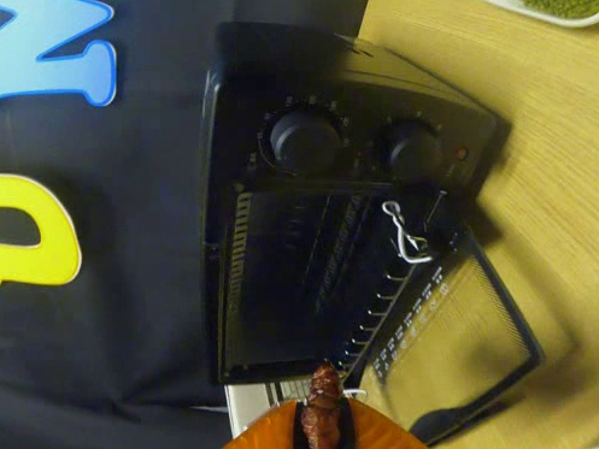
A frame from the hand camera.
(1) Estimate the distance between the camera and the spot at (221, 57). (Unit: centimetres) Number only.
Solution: 18.8
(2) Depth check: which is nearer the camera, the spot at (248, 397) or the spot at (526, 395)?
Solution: spot at (526, 395)
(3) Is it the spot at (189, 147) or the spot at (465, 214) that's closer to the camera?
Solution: spot at (465, 214)
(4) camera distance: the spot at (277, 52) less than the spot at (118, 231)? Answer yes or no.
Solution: yes
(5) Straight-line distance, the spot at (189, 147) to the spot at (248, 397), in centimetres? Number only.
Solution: 44.2
